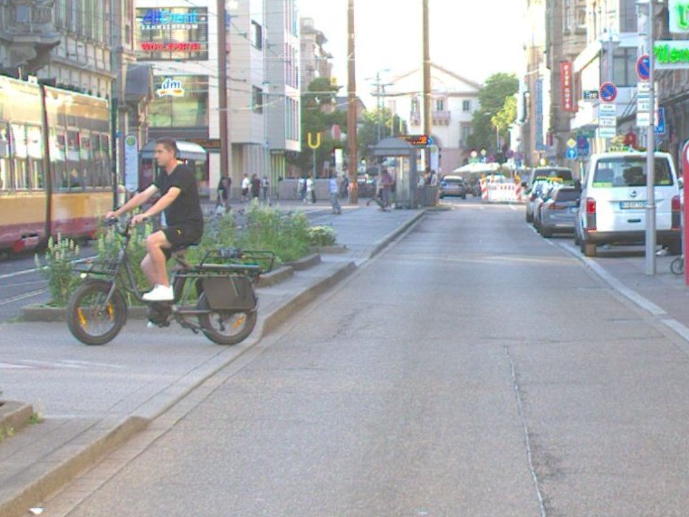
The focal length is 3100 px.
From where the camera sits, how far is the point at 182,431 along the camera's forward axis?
61.9 ft

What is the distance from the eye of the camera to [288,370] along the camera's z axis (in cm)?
2469

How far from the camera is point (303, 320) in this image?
31.7 metres

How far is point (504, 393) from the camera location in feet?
72.6

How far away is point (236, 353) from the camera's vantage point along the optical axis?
88.3 feet

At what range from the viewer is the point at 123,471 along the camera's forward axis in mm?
16270
